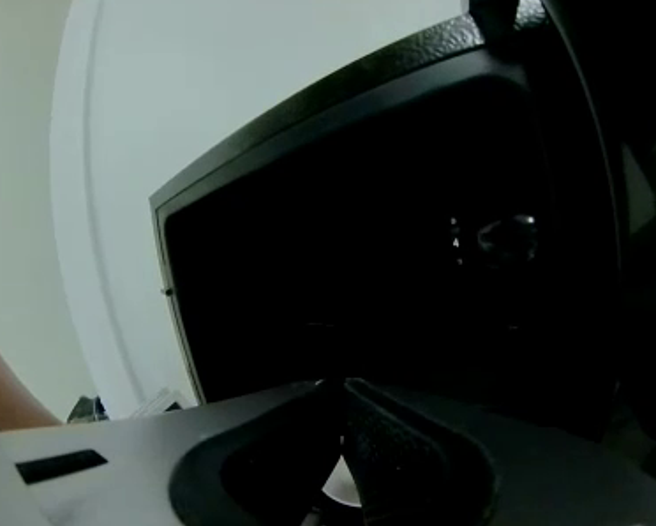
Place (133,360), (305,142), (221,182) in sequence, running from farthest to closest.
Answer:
(133,360)
(221,182)
(305,142)

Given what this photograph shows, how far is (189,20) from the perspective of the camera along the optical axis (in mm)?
600

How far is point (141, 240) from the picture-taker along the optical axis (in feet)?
1.86

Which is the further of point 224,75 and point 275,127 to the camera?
point 224,75

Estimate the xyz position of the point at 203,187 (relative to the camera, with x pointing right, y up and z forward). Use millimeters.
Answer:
(-100, 59, 198)

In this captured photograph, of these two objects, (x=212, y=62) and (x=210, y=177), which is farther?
(x=212, y=62)

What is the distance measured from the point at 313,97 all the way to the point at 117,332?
680mm

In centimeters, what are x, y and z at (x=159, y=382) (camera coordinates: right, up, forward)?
(-40.8, -29.0, 56.2)

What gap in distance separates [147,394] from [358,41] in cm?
106.6

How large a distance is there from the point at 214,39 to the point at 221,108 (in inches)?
8.92

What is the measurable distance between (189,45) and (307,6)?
36.9 cm

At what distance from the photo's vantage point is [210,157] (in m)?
0.18

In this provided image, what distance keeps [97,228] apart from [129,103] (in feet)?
1.11

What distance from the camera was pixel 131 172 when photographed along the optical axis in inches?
21.95

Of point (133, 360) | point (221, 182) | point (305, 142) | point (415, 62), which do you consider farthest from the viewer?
point (133, 360)

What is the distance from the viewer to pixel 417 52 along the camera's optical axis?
92 mm

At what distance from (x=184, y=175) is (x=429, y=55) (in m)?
0.21

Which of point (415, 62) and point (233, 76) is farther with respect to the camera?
point (233, 76)

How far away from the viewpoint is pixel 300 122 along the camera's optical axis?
0.13 meters

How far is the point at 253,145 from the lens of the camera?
0.16 metres

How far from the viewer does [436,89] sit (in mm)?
107

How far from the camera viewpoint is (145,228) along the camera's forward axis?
57.3 cm

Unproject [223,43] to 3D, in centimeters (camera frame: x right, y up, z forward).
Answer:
(-30.3, 61.1, 58.8)
